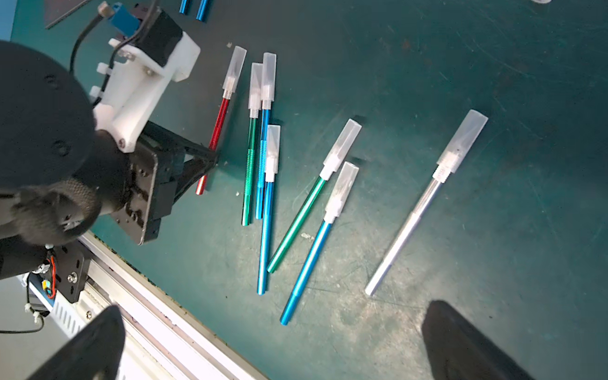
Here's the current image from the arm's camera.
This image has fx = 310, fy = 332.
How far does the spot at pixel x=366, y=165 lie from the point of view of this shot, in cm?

The camera is 25.3 cm from the spot at pixel x=366, y=165.

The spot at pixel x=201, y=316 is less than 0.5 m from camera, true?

yep

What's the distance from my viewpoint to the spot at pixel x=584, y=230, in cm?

21.0 cm.

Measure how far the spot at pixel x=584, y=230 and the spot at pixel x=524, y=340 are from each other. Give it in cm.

approx 7.2 cm

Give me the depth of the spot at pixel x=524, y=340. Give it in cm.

I'd say 22.5 cm.

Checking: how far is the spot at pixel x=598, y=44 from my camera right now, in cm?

Around 19.8 cm.

